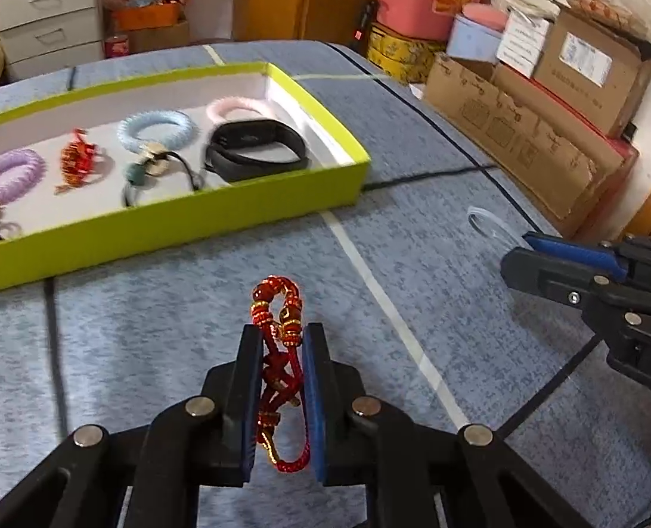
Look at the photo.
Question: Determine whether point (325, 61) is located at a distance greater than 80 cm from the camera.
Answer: no

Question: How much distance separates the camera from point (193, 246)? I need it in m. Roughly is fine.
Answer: 0.17 m

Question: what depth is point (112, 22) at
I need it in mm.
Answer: 1035 mm

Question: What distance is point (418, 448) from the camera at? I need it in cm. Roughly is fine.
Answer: 7 cm

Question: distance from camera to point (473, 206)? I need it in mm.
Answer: 242 mm

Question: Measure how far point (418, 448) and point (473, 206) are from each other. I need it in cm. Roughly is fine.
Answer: 21 cm

